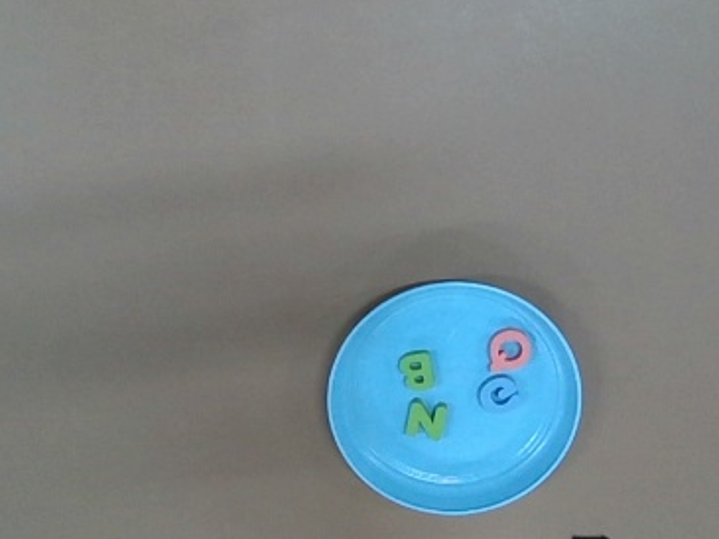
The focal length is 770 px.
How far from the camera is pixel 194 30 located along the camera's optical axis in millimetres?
554

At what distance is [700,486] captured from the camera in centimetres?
62.2

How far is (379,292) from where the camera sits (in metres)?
0.597

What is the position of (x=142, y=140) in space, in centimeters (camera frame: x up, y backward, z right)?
(9.6, -57.8, -16.1)

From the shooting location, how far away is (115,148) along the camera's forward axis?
580 millimetres

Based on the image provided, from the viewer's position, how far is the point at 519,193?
57.0 centimetres

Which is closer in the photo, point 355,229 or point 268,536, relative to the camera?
point 355,229

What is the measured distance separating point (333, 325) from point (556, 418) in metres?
0.192

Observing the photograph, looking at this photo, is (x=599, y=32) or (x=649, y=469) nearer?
(x=599, y=32)

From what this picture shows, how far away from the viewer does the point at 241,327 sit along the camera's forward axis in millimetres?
611

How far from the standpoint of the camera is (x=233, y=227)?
0.591 meters

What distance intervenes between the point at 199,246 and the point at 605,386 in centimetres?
34.0

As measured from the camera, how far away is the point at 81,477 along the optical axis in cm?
65.5

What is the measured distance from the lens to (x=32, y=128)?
0.580 m

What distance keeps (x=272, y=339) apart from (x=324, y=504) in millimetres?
154

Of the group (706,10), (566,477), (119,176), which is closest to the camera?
(706,10)

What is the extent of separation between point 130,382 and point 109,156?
0.184 meters

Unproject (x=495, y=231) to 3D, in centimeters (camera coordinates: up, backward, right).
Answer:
(2.9, -57.8, 10.4)

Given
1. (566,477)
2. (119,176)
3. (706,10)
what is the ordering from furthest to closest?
(566,477) > (119,176) > (706,10)

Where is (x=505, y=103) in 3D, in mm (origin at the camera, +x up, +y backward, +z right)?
(121, -553, 107)

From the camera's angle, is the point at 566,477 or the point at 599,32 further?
the point at 566,477

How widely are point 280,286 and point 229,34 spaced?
19.1cm

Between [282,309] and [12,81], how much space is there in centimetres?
26.1
